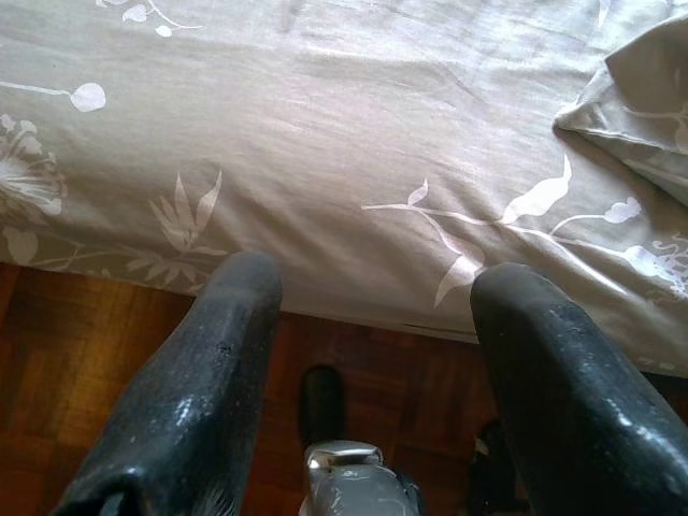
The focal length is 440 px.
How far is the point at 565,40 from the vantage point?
307 mm

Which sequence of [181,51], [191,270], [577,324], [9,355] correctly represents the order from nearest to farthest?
[577,324]
[181,51]
[191,270]
[9,355]

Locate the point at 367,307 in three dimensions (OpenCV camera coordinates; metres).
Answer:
(0.014, 0.038, 0.343)

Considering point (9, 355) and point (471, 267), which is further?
point (9, 355)

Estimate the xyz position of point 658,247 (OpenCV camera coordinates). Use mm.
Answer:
(216, -9, 300)

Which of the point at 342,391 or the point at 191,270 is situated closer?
the point at 191,270

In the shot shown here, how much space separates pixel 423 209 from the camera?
292mm

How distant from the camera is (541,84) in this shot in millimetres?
302

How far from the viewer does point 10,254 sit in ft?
1.212

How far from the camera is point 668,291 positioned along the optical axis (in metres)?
0.302

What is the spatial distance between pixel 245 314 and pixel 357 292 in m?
0.251

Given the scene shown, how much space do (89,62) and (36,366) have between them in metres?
0.622

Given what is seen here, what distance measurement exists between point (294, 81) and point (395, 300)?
0.551 ft

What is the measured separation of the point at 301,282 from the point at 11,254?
262 mm

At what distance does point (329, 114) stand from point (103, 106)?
146 mm

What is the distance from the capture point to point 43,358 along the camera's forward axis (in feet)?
2.300

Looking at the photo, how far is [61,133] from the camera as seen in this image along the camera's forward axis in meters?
0.278

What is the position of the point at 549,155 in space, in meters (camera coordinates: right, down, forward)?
(0.138, -0.072, 0.298)

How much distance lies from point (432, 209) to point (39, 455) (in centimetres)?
76.0

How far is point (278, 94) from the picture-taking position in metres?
0.285

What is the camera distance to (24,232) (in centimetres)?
34.3

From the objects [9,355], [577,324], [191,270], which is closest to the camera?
[577,324]

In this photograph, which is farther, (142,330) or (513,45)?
(142,330)
